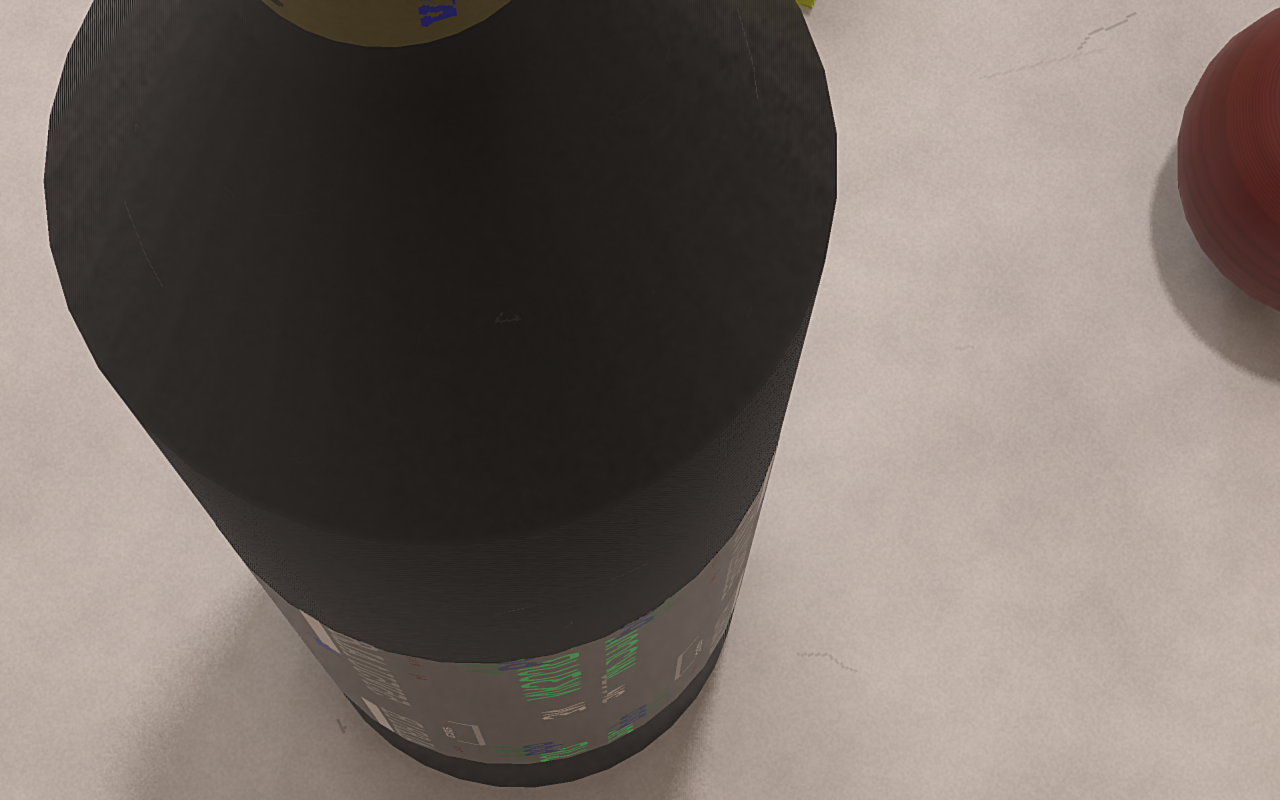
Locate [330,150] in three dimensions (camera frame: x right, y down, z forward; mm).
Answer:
(-28, -22, 210)

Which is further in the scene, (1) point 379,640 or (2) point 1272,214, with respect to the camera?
(2) point 1272,214

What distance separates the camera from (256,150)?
0.703 feet

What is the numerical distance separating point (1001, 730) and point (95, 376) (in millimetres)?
202

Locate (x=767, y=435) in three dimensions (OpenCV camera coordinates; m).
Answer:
(0.016, 0.004, 0.293)

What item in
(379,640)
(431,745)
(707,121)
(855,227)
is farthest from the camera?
(855,227)

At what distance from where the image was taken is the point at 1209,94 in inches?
18.32

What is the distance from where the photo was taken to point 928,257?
1.652ft

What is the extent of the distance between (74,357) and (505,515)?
27.2 centimetres

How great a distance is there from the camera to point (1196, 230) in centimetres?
47.6

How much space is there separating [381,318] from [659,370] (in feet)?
0.10

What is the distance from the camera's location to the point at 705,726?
0.48m

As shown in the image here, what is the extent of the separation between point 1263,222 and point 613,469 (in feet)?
0.81

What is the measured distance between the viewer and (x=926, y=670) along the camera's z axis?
479 mm

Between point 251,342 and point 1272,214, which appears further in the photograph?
point 1272,214

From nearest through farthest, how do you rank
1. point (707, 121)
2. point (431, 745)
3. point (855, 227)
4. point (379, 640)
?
point (707, 121) → point (379, 640) → point (431, 745) → point (855, 227)

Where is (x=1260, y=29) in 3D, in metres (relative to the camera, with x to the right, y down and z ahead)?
(0.123, -0.073, 0.464)

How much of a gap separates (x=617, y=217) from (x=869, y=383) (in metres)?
0.28

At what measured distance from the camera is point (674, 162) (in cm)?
22.8

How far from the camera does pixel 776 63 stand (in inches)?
9.80

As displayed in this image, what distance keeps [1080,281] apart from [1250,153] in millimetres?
59

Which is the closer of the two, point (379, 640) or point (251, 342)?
point (251, 342)

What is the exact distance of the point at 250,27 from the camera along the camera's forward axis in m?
0.20
